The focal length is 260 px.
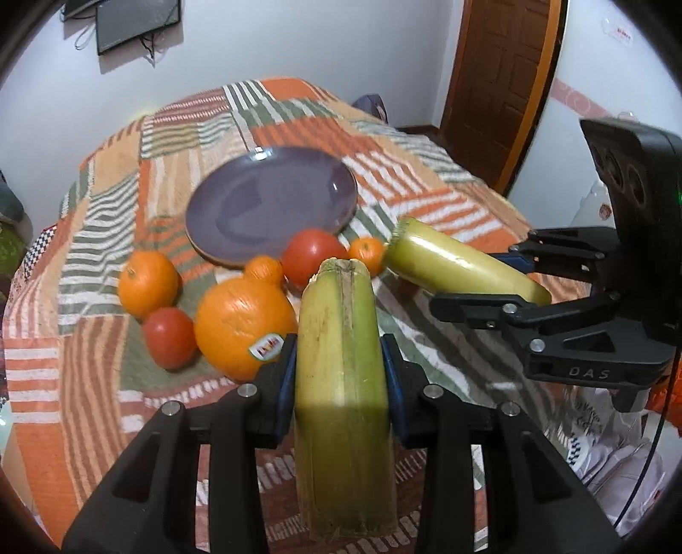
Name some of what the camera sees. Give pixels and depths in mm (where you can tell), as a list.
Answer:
- big orange (243, 328): 138 mm
- cloth (85, 384)
- purple plate (273, 209): 265 mm

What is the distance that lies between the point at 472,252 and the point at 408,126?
2.14 meters

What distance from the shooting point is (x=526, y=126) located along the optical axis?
0.82m

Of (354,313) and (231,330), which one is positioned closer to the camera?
(354,313)

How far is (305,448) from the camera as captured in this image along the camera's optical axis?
2.81 inches

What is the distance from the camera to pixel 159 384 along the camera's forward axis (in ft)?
0.49

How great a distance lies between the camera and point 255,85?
0.53m

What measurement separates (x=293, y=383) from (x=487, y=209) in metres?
0.32

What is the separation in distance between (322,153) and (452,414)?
12.57 inches

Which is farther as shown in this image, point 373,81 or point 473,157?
point 473,157

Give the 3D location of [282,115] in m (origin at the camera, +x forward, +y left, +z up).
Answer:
(0.433, 0.116, 0.312)

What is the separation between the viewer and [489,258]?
13.4 centimetres

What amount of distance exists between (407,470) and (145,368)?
0.669 ft

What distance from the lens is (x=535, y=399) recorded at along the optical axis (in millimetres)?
134

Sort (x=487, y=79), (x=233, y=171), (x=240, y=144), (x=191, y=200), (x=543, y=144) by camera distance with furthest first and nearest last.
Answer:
(x=487, y=79) → (x=543, y=144) → (x=240, y=144) → (x=233, y=171) → (x=191, y=200)

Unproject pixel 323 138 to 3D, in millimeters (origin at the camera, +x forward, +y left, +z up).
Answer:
(376, 29, 218)

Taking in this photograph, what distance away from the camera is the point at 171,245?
0.24 m

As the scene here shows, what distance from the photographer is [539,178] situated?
89.8 cm
